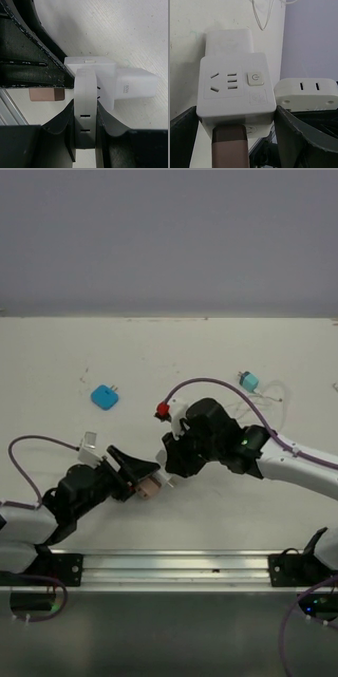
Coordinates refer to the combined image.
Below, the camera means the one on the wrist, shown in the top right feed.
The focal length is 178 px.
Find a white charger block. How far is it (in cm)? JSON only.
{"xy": [228, 42], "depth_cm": 19.0}
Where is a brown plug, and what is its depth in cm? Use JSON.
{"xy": [229, 159], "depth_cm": 12.0}
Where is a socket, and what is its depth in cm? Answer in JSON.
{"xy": [234, 87], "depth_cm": 13.9}
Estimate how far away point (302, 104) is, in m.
0.150
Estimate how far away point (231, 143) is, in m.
0.126
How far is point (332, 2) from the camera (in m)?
0.699
